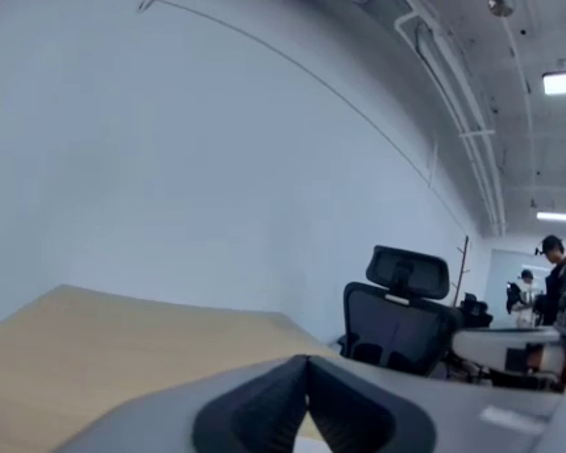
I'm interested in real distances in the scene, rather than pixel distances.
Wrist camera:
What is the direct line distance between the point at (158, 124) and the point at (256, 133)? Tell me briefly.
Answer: Roughly 38.7 cm in a straight line.
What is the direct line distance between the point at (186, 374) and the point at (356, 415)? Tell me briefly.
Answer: Roughly 43.0 cm in a straight line.
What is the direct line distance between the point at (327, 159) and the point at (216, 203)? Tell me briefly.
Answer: Roughly 59.2 cm in a straight line.
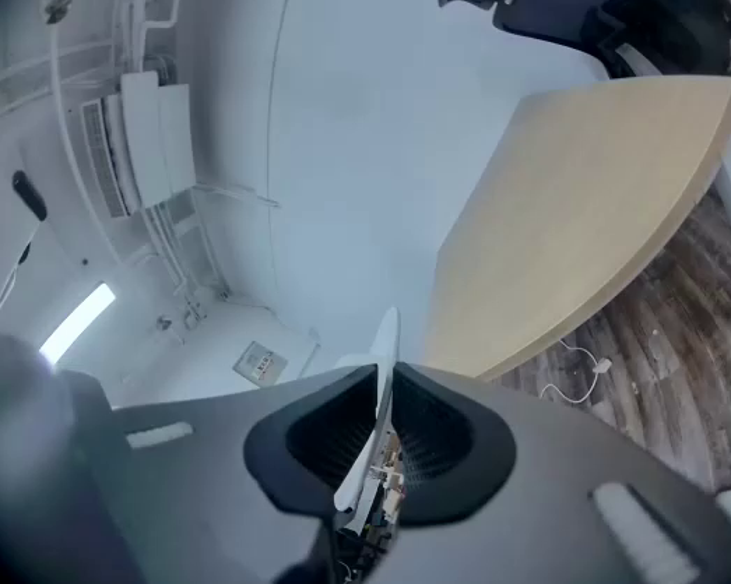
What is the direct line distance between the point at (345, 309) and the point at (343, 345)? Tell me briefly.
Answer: Roughly 92.5 cm in a straight line.
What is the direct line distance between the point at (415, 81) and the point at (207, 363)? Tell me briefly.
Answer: Roughly 384.8 cm in a straight line.
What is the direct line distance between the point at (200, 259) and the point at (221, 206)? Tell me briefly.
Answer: Roughly 97.0 cm in a straight line.
